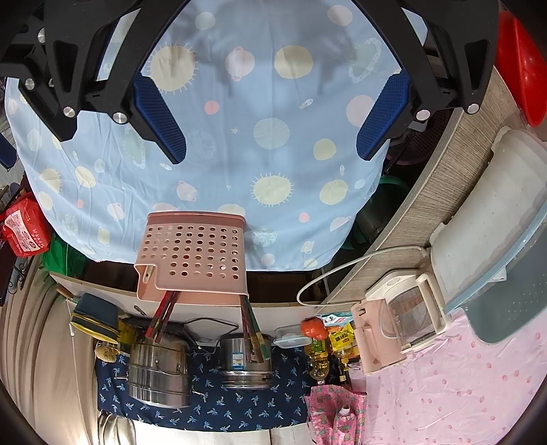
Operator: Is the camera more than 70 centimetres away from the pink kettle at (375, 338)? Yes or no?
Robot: no
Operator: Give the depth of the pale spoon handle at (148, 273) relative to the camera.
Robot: roughly 31.4 centimetres
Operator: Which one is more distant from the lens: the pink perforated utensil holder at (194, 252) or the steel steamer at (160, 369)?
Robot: the steel steamer
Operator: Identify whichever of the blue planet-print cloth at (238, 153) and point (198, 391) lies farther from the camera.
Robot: point (198, 391)
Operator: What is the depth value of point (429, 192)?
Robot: roughly 28.6 centimetres
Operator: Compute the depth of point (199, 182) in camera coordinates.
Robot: roughly 30.9 centimetres
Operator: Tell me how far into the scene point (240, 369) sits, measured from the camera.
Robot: roughly 70.3 centimetres
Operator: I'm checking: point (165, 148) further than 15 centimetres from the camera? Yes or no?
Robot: no
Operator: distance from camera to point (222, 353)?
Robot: roughly 78.4 centimetres
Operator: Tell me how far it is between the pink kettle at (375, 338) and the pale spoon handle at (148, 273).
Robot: roughly 60.6 centimetres
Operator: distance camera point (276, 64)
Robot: roughly 19.6 centimetres
